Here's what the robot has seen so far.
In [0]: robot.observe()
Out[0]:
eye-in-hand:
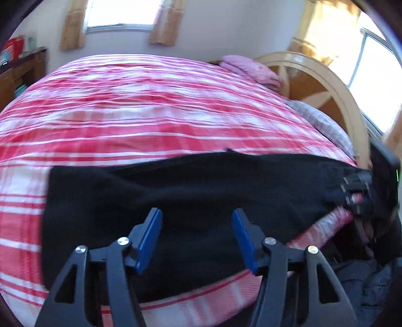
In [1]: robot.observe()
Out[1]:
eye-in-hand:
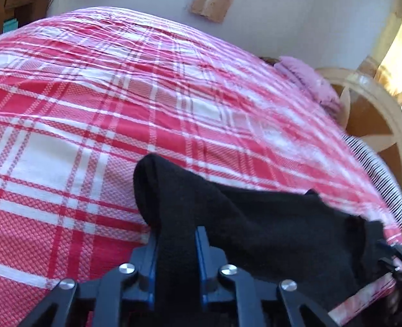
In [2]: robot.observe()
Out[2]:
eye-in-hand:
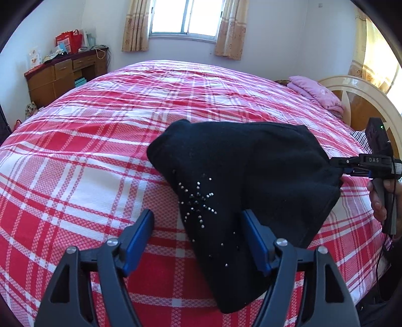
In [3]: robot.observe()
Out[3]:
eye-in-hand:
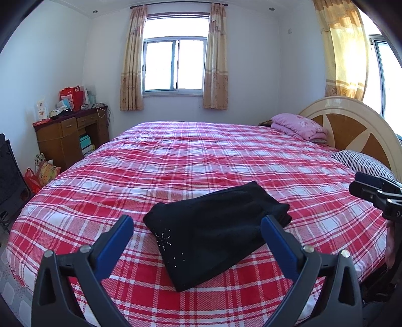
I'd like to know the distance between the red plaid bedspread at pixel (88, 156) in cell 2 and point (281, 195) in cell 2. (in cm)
I'd say 19.7cm.
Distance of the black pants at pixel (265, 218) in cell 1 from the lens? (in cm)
I'd say 17.2cm.
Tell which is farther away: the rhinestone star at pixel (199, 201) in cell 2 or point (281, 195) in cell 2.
Point (281, 195) in cell 2 sits farther back.
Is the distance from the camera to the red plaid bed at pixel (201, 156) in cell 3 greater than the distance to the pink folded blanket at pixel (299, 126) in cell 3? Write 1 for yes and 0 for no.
0
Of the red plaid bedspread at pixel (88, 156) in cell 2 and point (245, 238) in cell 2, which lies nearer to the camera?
It looks like point (245, 238) in cell 2 is nearer.
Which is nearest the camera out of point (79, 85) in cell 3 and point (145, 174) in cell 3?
Point (145, 174) in cell 3, I think.
